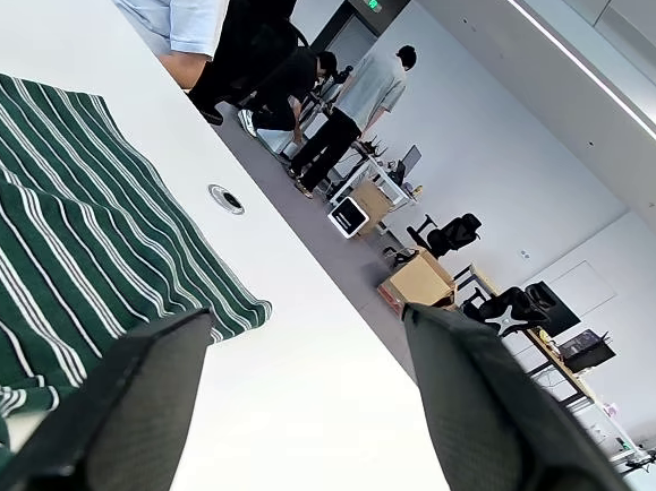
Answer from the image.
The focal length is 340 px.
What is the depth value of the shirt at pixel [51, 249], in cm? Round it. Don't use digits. twenty-two centimetres
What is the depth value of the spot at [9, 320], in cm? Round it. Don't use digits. seventeen centimetres
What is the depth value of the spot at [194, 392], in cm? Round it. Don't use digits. nine centimetres
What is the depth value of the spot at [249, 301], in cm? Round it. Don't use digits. thirty-four centimetres
